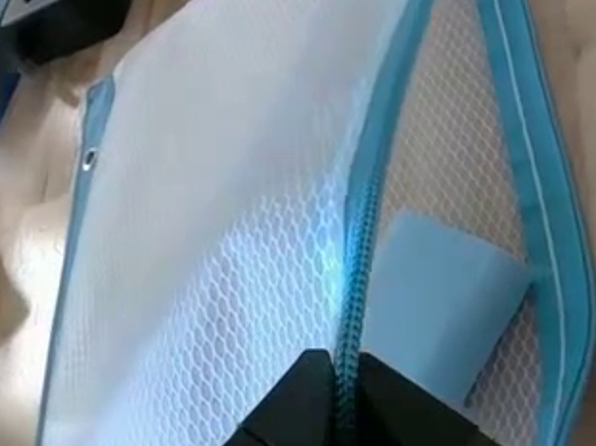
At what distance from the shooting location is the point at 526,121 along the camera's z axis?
0.658ft

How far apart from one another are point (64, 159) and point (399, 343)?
27.0cm

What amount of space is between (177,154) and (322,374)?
22.1cm

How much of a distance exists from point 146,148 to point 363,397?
0.254 m

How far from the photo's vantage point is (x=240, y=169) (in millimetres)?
261

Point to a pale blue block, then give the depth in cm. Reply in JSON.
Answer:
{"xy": [443, 284], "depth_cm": 17.7}

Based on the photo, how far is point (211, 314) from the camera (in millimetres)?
236

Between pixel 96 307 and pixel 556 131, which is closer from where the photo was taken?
pixel 556 131

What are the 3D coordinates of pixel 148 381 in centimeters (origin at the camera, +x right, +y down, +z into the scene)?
(-6.0, 6.4, 24.4)

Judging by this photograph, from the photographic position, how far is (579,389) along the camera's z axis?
160 mm

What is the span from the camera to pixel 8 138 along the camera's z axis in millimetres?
430

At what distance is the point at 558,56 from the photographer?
209 millimetres

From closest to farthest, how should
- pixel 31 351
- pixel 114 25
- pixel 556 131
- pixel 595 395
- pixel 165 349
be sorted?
1. pixel 595 395
2. pixel 556 131
3. pixel 165 349
4. pixel 31 351
5. pixel 114 25

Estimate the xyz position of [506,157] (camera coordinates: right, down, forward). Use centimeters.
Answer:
(6.6, -2.0, 19.9)

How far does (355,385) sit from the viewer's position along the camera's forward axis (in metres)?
0.089

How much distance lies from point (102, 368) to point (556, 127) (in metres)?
0.204

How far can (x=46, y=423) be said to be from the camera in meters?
0.280

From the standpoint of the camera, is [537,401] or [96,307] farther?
[96,307]
